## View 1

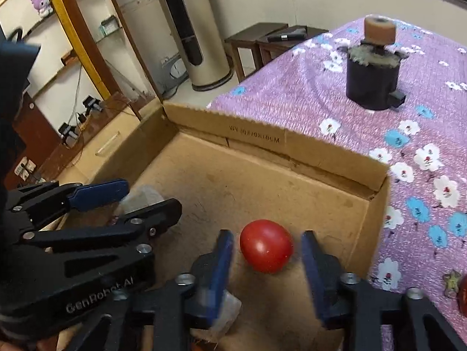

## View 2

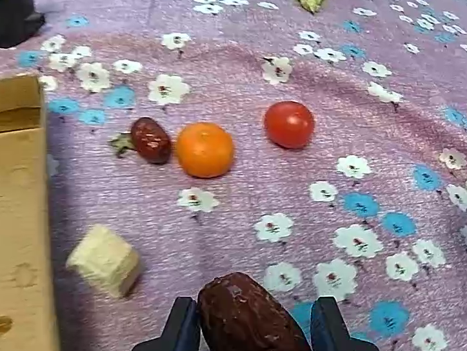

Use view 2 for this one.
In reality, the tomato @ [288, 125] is 3.2 centimeters wide.
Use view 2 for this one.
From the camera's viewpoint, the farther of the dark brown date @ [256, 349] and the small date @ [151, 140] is the small date.
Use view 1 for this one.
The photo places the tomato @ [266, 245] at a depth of 11.8 centimeters.
